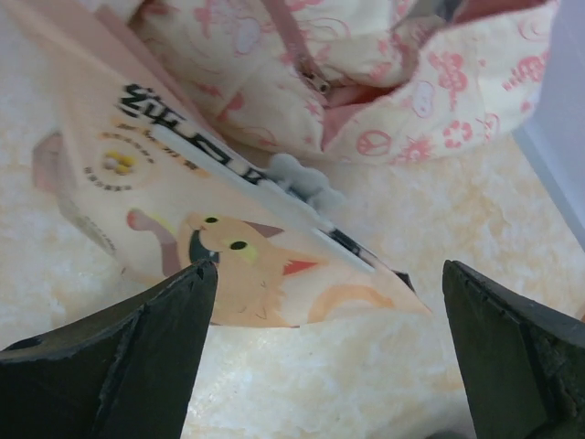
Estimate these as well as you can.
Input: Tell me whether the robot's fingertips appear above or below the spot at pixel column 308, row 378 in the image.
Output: above
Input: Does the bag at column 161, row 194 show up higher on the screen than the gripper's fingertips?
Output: yep
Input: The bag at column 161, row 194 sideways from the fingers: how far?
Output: left: 9.9 cm
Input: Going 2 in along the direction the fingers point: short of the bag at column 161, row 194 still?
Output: yep
